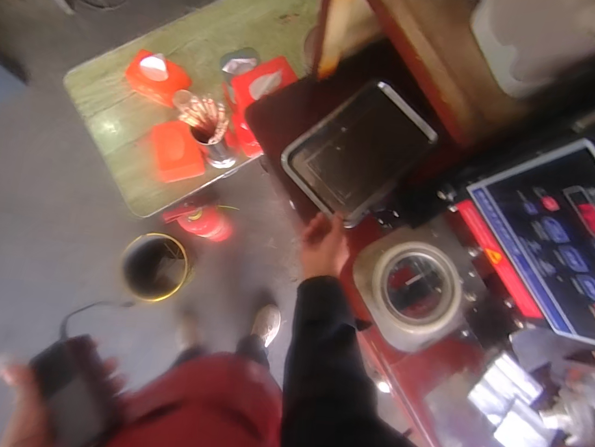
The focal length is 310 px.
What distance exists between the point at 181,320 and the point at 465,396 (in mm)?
1024

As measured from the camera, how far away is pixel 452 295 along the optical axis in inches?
16.60

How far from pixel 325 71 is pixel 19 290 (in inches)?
53.38

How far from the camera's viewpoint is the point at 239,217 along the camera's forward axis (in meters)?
1.324

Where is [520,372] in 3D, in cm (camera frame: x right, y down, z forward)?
(42.0, 28.0, 58.5)

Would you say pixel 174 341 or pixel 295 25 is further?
pixel 174 341

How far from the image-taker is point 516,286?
356 mm

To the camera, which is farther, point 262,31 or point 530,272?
point 262,31

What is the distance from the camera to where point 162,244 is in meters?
1.213

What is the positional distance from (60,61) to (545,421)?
1912 mm

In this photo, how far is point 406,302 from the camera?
0.530m

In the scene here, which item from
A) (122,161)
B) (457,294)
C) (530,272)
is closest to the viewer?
(530,272)

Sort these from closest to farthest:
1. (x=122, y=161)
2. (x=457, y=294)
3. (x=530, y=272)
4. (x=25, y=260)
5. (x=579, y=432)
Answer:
(x=530, y=272), (x=457, y=294), (x=579, y=432), (x=122, y=161), (x=25, y=260)

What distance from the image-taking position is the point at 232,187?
128.7 cm

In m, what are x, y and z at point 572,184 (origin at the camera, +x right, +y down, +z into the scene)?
(0.209, -0.030, 0.230)

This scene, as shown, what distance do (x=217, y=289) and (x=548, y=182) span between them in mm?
1240

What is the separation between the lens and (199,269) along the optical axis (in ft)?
4.249

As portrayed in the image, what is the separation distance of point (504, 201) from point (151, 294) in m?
1.242

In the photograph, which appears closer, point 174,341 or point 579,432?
point 579,432

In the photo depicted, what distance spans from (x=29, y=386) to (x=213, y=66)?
0.869 meters

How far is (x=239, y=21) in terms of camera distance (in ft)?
3.156

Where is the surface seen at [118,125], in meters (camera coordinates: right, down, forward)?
(-0.519, -0.287, 0.898)

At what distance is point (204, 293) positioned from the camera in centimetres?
129.9
